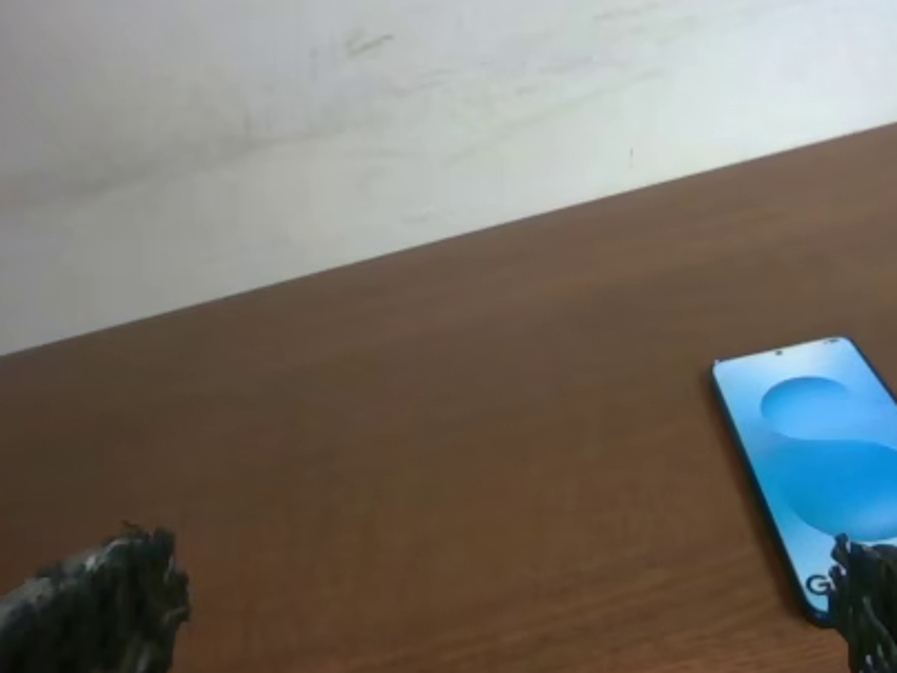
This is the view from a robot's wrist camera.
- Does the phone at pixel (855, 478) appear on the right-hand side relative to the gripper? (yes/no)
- Yes
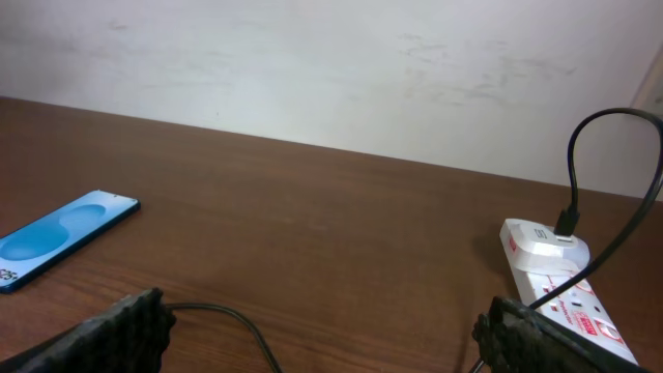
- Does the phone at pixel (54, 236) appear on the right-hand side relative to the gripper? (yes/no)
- No
